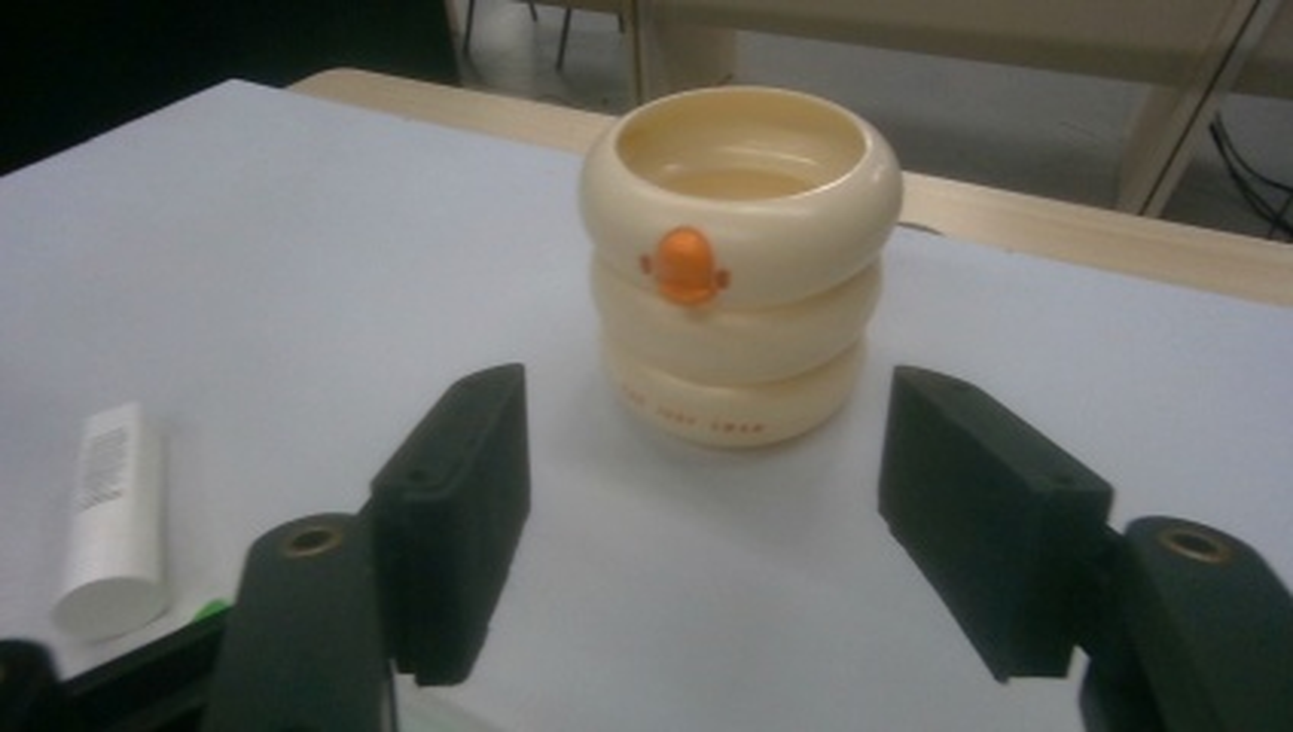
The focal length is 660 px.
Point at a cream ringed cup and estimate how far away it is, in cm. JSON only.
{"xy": [739, 260], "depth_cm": 18.0}
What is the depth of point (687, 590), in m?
0.205
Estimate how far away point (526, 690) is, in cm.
18.5
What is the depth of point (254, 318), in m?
0.314
